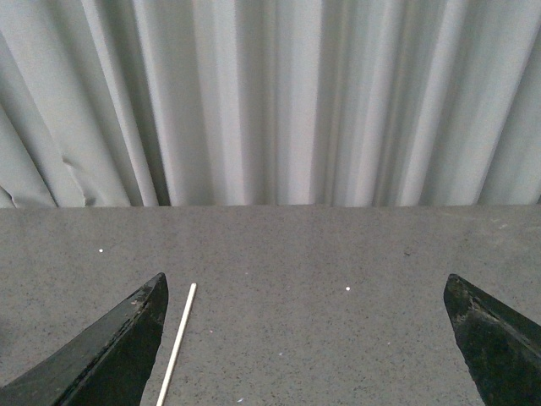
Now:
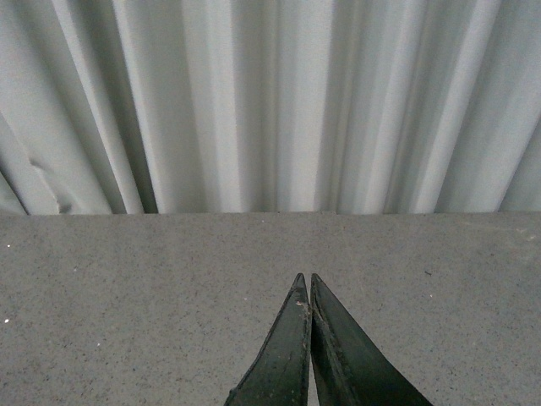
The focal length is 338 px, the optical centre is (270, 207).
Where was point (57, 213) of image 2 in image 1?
[83, 205]
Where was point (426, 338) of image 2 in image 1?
[400, 304]
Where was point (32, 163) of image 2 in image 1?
[64, 161]
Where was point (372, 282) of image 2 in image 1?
[357, 260]
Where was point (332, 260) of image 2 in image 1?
[323, 243]
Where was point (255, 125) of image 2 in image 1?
[257, 127]
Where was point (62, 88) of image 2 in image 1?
[92, 95]
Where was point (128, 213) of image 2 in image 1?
[145, 206]
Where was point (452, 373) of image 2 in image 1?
[419, 330]
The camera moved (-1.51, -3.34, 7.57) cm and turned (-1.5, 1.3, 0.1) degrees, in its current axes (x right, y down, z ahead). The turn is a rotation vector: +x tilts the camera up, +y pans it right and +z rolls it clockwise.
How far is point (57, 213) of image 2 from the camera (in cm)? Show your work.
Match in image 1: (83, 205)
Lens distortion: small
With the camera's turn undone = (83, 205) rotated by (1.5, -1.3, -0.1) degrees = (73, 196)
Disparity in y = 196 − 213 = -17 px
Pixels from centre = 196 − 207 = -11 px
Depth = (focal length × move down − pixels from centre × move ahead) ÷ disparity = (338 × (-3.34) − (-11) × 7.57) ÷ (-17) = (-1128.92 − (-83.27)) ÷ (-17) = -1045.65 ÷ (-17) = 61.5 cm
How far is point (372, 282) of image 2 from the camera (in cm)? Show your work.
Match in image 1: (357, 260)
Lens distortion: small
With the camera's turn undone = (357, 260) rotated by (1.5, -1.3, -0.1) degrees = (349, 251)
Disparity in y = 251 − 282 = -31 px
Pixels from centre = 251 − 207 = 44 px
Depth = (focal length × move down − pixels from centre × move ahead) ÷ disparity = (338 × (-3.34) − 44 × 7.57) ÷ (-31) = (-1128.92 − 333.08) ÷ (-31) = -1462 ÷ (-31) = 47.2 cm
